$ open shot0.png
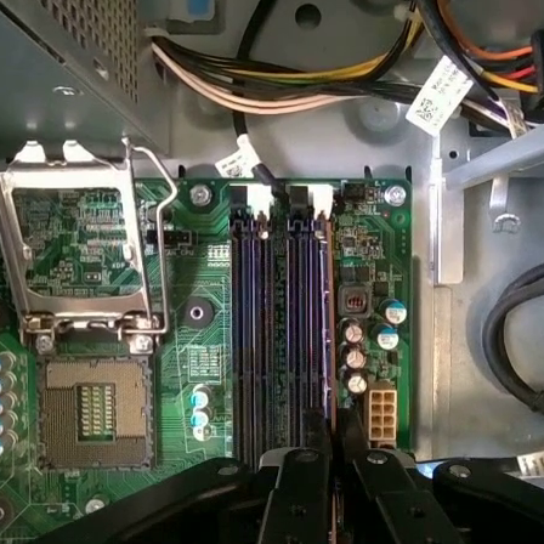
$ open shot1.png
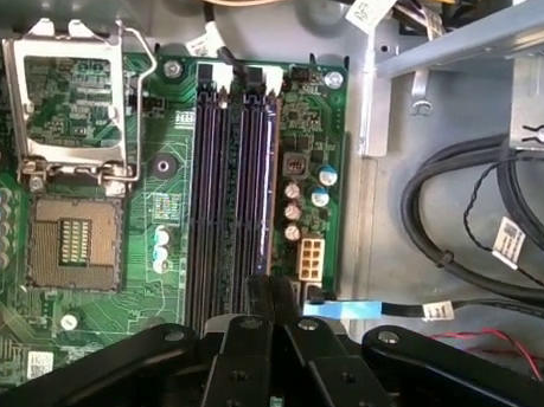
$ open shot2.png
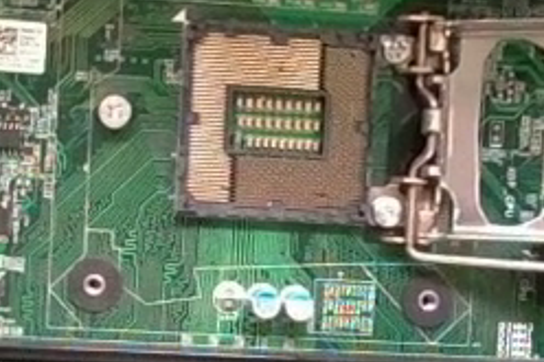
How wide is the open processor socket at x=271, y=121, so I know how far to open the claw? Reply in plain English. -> Around 4.1 cm across.
